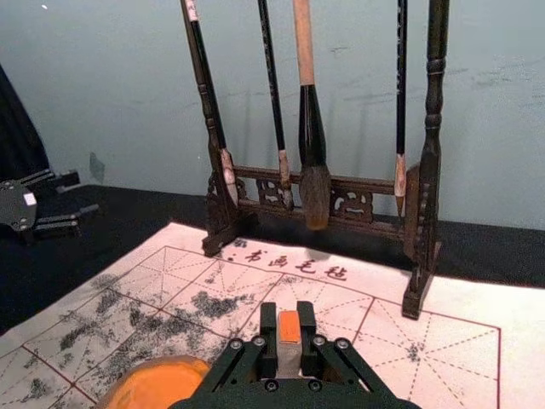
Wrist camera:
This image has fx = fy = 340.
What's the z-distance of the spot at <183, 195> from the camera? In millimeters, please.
The depth is 644 millimeters.
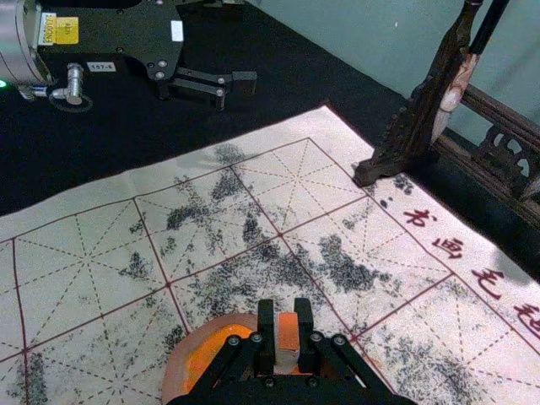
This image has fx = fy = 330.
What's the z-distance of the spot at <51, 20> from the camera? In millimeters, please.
The depth is 227 millimeters.
